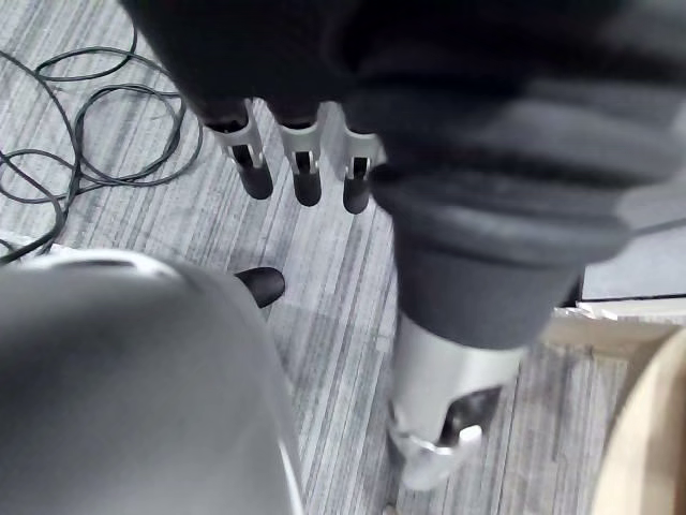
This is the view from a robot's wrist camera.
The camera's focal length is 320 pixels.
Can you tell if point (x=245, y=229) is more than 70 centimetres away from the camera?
Nope.

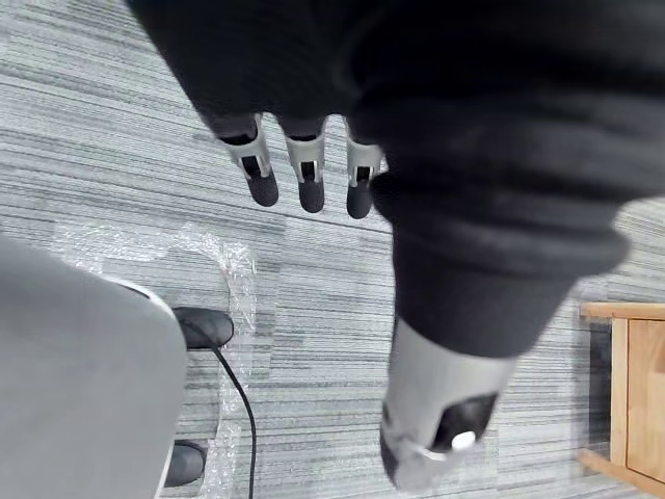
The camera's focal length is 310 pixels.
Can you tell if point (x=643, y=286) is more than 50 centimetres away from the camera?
Yep.

